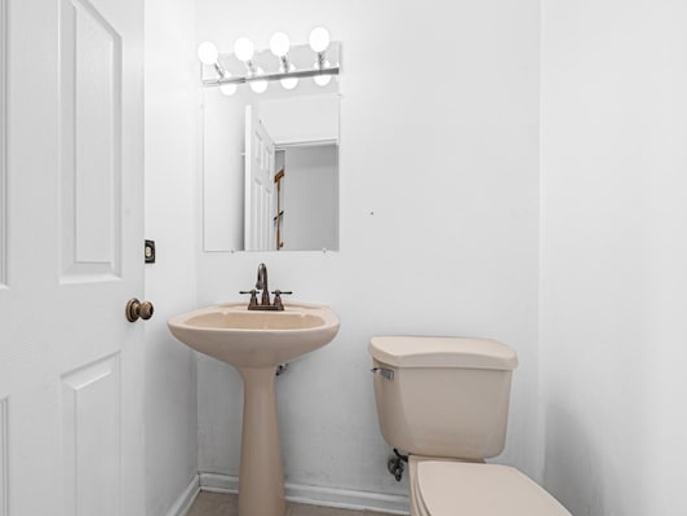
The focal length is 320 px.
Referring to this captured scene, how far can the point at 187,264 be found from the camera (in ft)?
4.47

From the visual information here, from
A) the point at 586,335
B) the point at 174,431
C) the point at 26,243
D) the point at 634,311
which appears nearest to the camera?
the point at 26,243

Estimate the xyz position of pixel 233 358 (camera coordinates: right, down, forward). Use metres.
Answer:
(-0.35, 0.32, 1.01)

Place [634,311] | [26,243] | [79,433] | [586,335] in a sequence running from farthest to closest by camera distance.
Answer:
[586,335] > [634,311] > [79,433] > [26,243]

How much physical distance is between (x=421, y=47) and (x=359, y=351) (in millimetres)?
1233

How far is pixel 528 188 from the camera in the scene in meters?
1.24

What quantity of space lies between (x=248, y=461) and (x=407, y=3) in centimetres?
183

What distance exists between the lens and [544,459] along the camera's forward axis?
1.17 m

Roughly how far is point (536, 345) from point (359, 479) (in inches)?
34.9

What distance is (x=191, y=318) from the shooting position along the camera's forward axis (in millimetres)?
1135

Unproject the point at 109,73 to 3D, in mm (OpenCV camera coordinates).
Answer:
(-503, -394, 704)

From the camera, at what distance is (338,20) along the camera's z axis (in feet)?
4.43

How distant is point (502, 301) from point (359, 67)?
1095mm

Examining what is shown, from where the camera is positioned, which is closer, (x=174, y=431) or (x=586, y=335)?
(x=586, y=335)

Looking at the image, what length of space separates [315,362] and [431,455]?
0.55 m

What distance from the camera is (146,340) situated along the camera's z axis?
1.09 m

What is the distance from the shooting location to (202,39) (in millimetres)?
1449

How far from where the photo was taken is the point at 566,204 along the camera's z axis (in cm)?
107

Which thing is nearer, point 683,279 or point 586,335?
point 683,279

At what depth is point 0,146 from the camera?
0.47 metres

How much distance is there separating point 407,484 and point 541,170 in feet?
4.39

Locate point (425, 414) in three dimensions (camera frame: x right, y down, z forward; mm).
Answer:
(261, 501, 1010)

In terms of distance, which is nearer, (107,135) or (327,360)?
(107,135)
